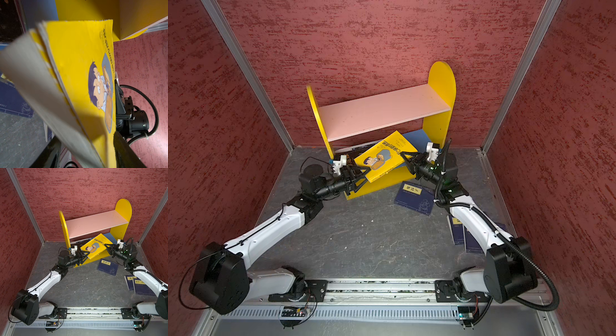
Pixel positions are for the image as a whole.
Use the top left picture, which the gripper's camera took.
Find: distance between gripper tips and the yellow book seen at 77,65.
6.9cm

